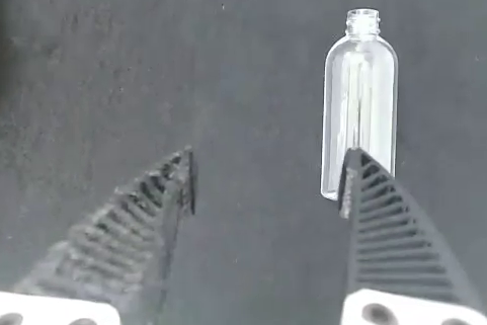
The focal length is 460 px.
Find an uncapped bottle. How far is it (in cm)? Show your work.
Position in the image: (359, 108)
Edge pixels: (324, 103), (396, 106)
Size in pixels = sqrt((396 - 324)^2 + (106 - 103)^2) = 72 px
True size: about 4.1 cm
Distance = focal length * true size / size in pixels = 460 * 4.1 / 72 = 26.2 cm
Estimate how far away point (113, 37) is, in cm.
27.1
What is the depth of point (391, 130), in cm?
26.5
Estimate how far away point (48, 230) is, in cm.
26.8
